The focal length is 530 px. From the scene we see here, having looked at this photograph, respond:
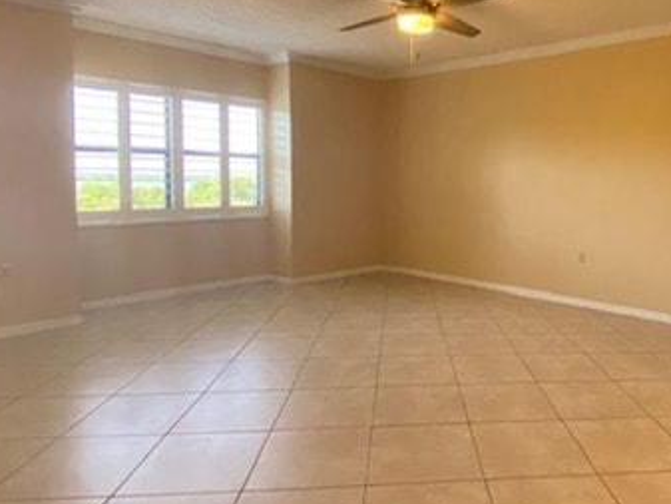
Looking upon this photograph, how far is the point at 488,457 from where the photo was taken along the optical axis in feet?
8.19

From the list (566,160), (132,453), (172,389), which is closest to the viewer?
(132,453)

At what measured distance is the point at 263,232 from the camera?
6929 millimetres

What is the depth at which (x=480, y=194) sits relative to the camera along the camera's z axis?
6.14 meters

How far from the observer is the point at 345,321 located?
16.3 ft

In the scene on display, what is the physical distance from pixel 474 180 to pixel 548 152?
1.06 metres

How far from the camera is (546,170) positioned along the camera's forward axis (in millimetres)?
5378

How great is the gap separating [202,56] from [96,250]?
2320 millimetres

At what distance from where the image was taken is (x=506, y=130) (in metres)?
5.74

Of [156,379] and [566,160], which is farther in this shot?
[566,160]

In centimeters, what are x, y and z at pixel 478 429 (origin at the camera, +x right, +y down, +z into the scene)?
(78, 93, 277)

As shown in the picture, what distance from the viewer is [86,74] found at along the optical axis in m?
5.55

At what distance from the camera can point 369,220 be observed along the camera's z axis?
23.9 ft

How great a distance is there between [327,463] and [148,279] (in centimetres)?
408

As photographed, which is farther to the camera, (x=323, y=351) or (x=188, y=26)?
(x=188, y=26)

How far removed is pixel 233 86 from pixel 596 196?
429 centimetres

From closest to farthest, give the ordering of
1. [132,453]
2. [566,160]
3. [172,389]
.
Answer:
1. [132,453]
2. [172,389]
3. [566,160]

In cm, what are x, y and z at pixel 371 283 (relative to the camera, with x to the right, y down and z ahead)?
(51, 38, 666)

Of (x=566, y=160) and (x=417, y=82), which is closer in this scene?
(x=566, y=160)

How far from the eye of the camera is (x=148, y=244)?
611 cm

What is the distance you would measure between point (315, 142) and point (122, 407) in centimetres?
406

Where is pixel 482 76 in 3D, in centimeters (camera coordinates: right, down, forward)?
(178, -210, 594)

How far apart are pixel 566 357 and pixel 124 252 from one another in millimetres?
4454
